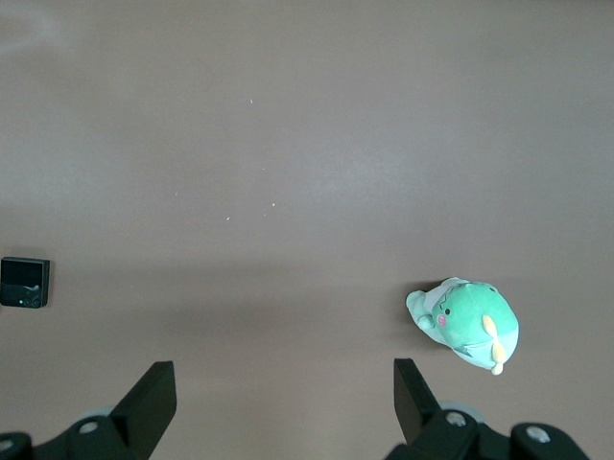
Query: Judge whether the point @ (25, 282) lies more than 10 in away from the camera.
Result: Yes
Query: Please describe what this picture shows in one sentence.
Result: A plain greyish-beige surface holds a green plush toy on the right and a small dark boxy object at the left edge, with black gripper fingers visible along the bottom.
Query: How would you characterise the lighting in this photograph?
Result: Soft and somewhat dim, with faint shadows
